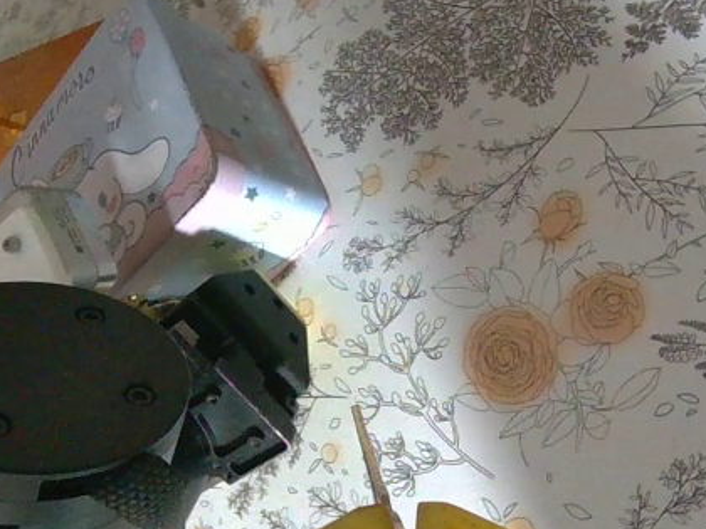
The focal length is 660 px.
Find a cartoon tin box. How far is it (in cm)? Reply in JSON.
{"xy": [163, 125], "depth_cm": 27.4}
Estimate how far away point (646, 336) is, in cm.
22.6
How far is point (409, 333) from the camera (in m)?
0.281
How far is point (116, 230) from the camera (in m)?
0.283
